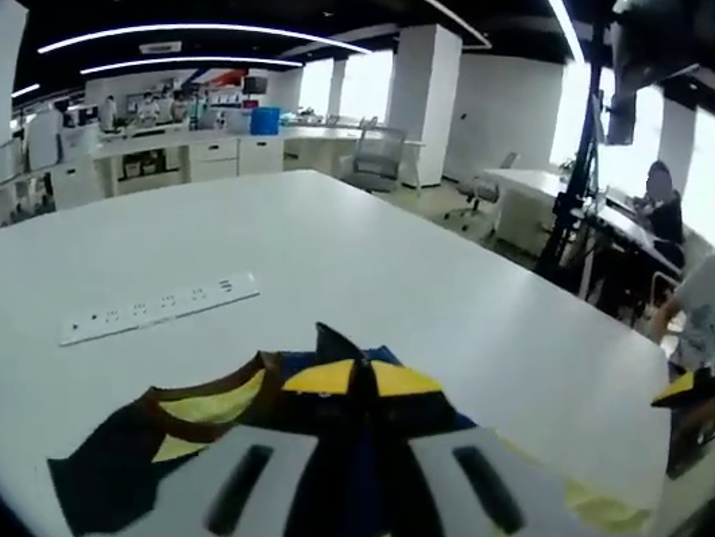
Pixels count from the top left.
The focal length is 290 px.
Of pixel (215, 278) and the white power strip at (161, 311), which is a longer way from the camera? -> Pixel (215, 278).
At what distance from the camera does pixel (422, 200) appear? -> 3.60 m.
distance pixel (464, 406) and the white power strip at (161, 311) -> 0.36 m.
